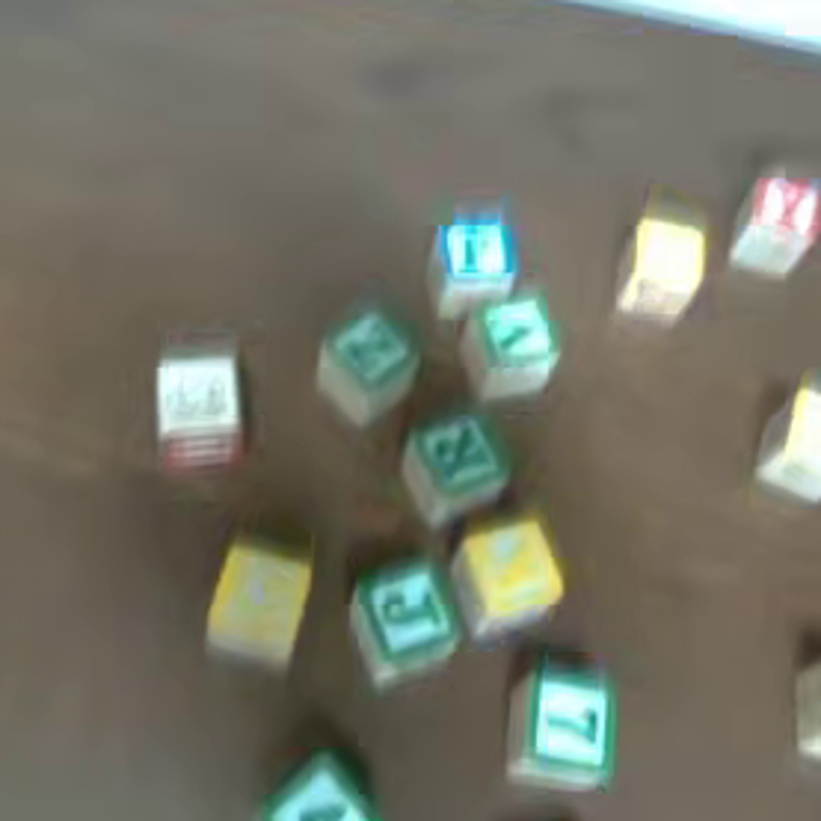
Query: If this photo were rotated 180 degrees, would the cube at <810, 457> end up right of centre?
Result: no
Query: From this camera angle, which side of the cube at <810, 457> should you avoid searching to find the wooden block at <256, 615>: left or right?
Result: right
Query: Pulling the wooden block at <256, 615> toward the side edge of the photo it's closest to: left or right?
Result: left
